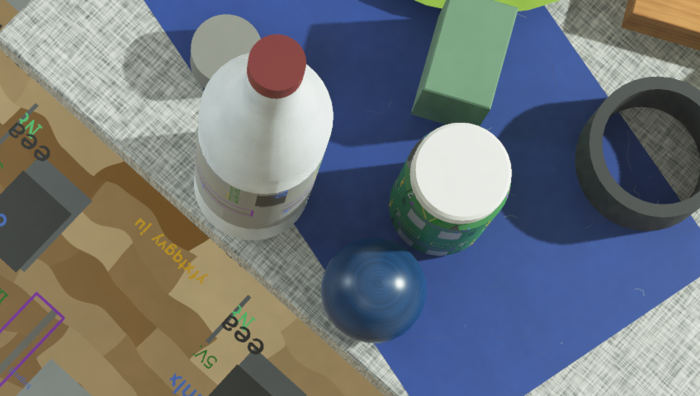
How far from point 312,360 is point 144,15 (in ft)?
2.123

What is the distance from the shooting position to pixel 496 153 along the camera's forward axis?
4.197 ft

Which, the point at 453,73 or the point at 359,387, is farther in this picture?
the point at 359,387

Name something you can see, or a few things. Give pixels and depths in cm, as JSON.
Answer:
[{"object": "bottle", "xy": [261, 139], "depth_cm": 115.9}]

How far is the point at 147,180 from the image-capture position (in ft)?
4.585

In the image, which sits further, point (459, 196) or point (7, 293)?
point (7, 293)

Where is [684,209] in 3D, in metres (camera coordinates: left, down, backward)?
(-0.214, 0.008, -1.352)

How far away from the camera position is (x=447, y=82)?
1.335 meters

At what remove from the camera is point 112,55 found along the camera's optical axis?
1.389 metres

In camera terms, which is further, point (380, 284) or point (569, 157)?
point (569, 157)

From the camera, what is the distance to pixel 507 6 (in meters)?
1.349

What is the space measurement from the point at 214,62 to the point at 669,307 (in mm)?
337

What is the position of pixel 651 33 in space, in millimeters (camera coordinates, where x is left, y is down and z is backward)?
(-202, -110, -1418)

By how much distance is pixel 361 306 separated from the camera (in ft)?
4.290

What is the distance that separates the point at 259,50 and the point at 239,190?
0.519ft

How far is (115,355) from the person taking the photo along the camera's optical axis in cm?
196.0

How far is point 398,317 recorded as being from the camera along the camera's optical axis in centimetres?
131.3

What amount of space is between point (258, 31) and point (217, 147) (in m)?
0.232
